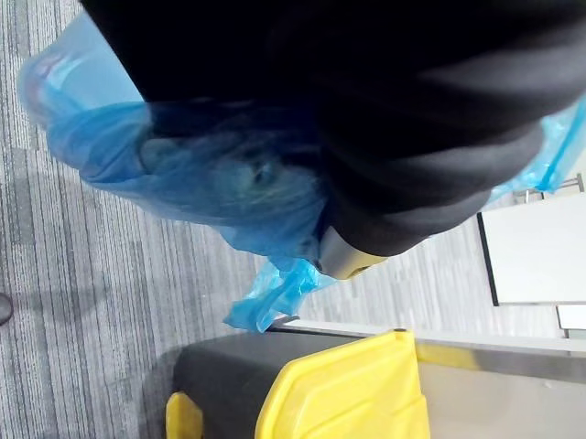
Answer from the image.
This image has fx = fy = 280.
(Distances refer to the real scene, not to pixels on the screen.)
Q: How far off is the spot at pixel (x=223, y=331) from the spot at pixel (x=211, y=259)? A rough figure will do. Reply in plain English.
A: About 0.18 metres.
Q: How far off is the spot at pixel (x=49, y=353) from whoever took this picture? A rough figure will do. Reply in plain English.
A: That's 0.48 metres.
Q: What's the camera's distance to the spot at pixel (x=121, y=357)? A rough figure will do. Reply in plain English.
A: That's 0.55 metres.
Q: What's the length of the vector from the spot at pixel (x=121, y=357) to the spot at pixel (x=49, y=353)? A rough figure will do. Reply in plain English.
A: The distance is about 0.11 metres.
